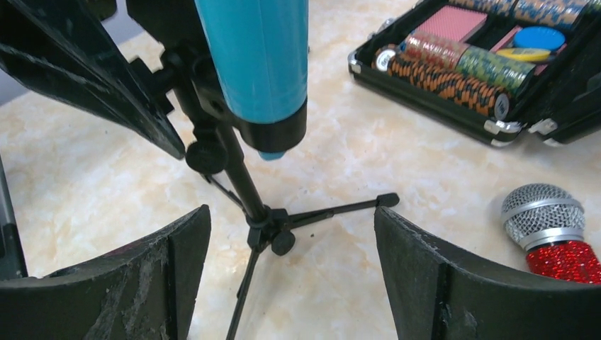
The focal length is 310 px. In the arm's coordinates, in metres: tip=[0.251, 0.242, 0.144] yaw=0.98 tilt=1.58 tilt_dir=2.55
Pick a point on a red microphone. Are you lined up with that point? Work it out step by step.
Red microphone: at (555, 241)
Where the gripper would land if lowered straight down: (292, 214)
Offset right in the image: about 0.167 m
Offset up in the image: about 0.017 m, ignoring height (the point only appears below the landing spot because of the viewpoint)
Image right, in the arm's axes = (cos(yaw), sin(yaw)) = (cos(0.98), sin(0.98)) = (0.557, 0.830)
Image up, in the arm's axes = (-sin(yaw), cos(yaw)) = (-0.830, 0.557)
Move = offset right * image right + offset up * image up = 0.167 * (0.557, 0.830) + 0.017 * (-0.830, 0.557) = (0.079, 0.148) m
Goal = tip + move = (0.251, 0.242) + (0.079, 0.148) = (0.330, 0.390) m
Distance to move = sqrt(0.079^2 + 0.148^2) = 0.168 m
Lined up (within 0.02 m)? 0.168 >= 0.02, so no
